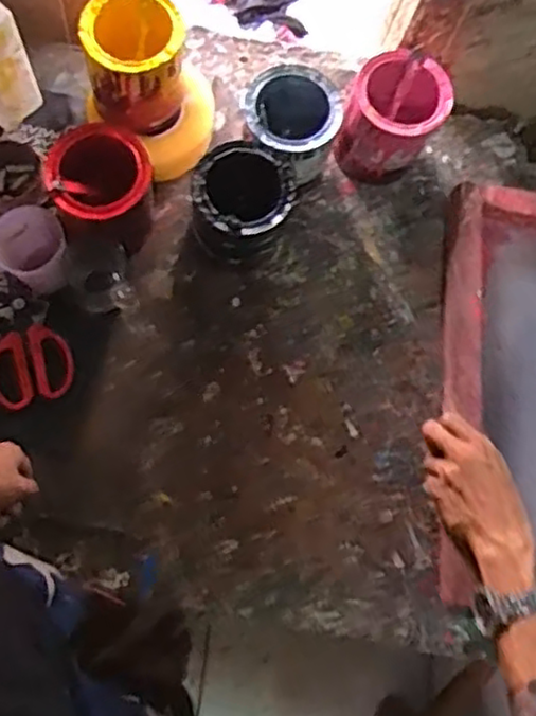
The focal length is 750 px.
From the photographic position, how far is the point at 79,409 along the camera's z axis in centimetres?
85.3

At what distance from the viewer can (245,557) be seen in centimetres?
84.8

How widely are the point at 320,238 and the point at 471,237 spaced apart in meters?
0.182

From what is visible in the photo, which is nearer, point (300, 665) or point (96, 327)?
point (96, 327)

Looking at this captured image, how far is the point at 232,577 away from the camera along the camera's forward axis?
84.2 centimetres

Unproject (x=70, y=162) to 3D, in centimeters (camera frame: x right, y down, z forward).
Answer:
(-23.7, -23.6, 86.2)

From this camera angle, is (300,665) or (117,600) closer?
(117,600)

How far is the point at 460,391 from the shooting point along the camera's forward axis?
0.853 metres

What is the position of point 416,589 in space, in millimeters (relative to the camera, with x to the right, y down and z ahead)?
(156, 240, 861)

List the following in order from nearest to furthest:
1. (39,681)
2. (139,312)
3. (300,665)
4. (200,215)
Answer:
(39,681), (200,215), (139,312), (300,665)

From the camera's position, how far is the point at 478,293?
2.831 ft

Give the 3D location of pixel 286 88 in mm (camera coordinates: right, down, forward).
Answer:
(21, -313, 835)

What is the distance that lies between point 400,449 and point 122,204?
0.420 m

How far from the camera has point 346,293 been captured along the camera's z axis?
927 mm

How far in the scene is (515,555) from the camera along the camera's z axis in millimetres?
765

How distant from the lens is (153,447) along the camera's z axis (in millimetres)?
862

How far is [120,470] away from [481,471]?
38.0 centimetres

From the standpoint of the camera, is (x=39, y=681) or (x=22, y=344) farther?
(x=22, y=344)

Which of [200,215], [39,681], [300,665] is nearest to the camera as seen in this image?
[39,681]

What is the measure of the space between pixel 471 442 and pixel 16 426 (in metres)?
0.487

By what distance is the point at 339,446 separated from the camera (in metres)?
0.885

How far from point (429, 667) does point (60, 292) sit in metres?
0.954

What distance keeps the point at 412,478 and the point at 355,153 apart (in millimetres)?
382
